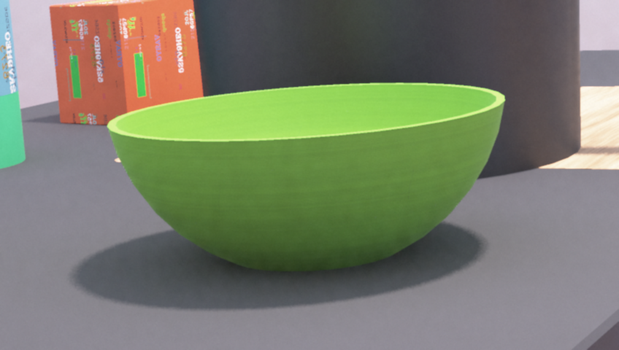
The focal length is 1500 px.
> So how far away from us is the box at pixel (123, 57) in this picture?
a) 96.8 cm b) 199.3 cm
a
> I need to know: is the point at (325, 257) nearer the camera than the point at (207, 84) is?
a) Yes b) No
a
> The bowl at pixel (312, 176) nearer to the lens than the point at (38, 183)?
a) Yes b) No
a
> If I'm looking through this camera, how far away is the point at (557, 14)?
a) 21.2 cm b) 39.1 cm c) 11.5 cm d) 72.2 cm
d
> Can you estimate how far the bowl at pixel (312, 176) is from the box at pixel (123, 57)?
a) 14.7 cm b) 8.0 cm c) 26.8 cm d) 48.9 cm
d
